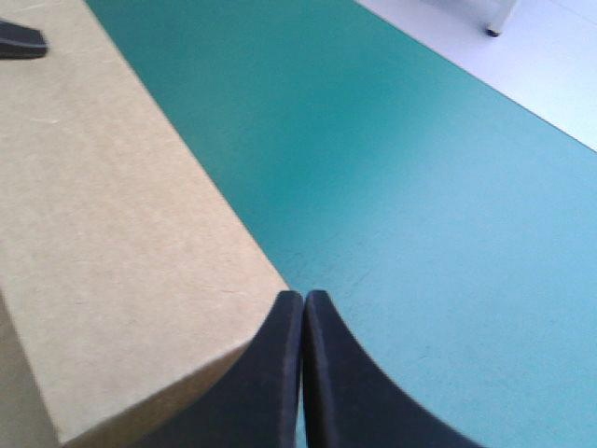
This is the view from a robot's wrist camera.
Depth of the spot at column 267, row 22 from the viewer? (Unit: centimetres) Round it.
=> 57cm.
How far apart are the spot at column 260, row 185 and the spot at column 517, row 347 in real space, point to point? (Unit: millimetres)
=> 268mm.
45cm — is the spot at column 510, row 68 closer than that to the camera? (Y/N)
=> N.
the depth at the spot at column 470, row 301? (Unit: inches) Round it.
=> 16in.
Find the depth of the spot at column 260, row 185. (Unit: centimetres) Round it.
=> 45cm.
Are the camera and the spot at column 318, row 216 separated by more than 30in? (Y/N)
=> N.
